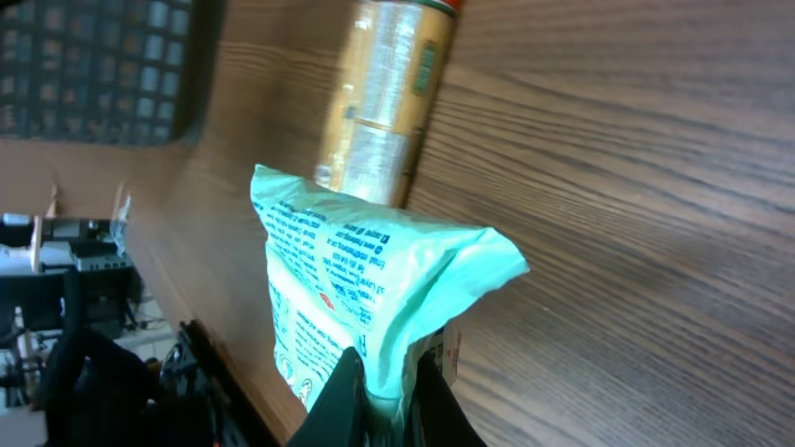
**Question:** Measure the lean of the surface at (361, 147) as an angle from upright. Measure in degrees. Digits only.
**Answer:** 88

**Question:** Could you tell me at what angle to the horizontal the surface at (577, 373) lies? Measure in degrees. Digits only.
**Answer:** 0

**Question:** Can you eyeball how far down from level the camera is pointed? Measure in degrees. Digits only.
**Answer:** 47

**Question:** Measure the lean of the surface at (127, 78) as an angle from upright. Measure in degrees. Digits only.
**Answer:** 4

